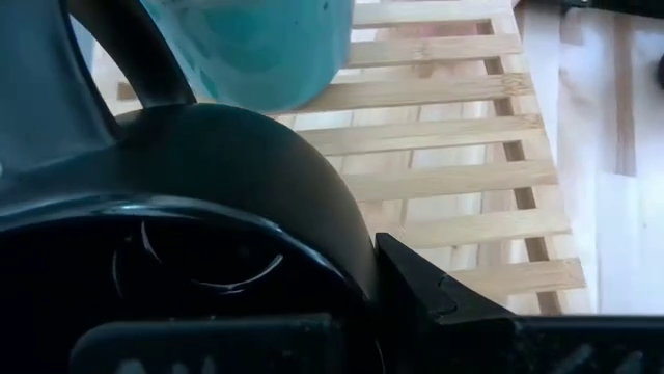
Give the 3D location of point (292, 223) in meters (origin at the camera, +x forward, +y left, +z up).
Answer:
(0.062, 0.008, -0.006)

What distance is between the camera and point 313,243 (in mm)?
62

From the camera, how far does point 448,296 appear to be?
65 mm

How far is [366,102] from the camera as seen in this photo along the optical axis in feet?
0.557

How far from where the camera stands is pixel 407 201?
6.22 inches

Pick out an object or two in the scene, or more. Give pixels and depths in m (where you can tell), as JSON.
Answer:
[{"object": "black mug", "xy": [208, 260], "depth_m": 0.105}, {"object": "teal mug", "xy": [249, 46]}]

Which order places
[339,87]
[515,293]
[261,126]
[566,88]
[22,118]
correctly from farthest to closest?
[566,88] > [339,87] > [515,293] > [261,126] > [22,118]

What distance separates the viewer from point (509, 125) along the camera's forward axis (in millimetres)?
167

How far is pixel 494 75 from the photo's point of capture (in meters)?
0.173

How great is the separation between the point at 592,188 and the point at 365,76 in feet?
0.988

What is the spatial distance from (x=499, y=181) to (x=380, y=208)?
59 millimetres

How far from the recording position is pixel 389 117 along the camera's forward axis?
0.168 m

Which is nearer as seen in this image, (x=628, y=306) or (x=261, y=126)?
(x=261, y=126)

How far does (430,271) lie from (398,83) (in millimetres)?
121

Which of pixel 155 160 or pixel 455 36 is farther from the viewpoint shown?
pixel 455 36

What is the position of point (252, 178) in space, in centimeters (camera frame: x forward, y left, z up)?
(6.6, 1.6, 0.2)

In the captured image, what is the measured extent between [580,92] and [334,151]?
0.345m

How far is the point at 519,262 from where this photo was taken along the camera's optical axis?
0.497 feet
